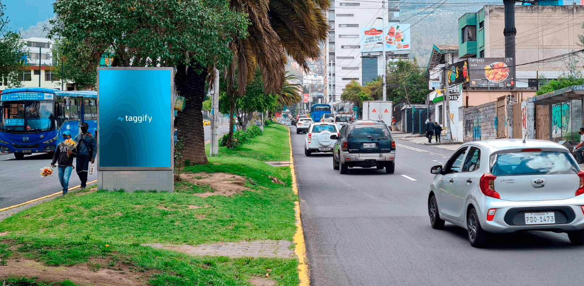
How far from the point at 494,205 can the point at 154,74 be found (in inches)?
308

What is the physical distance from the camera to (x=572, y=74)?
145 ft

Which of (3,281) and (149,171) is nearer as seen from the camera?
(3,281)

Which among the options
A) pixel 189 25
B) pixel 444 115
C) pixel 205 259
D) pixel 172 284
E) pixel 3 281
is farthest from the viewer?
pixel 444 115

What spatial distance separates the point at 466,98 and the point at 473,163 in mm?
39819

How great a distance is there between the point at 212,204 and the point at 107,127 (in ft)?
10.00

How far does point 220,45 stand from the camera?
14789 mm

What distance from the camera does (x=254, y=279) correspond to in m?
6.65

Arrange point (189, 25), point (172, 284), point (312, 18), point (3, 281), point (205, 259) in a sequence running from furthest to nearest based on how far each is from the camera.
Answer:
1. point (312, 18)
2. point (189, 25)
3. point (205, 259)
4. point (172, 284)
5. point (3, 281)

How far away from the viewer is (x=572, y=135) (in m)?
28.7

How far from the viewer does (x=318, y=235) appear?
9.63 meters

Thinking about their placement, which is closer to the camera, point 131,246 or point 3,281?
point 3,281

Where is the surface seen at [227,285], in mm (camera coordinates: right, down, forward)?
(-664, 1453, 6125)

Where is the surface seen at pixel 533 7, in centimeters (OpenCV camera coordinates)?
(2385, -1338, 5909)

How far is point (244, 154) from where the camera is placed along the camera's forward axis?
88.2 ft

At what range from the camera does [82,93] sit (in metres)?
35.0

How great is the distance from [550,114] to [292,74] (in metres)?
30.4

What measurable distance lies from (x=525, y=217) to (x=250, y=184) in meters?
8.56

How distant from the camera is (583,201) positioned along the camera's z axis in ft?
26.8

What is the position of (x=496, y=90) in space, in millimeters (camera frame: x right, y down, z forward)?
(16581, -4230, 48656)

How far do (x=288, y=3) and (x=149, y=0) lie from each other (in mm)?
5580

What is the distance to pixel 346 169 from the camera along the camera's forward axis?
21.1m
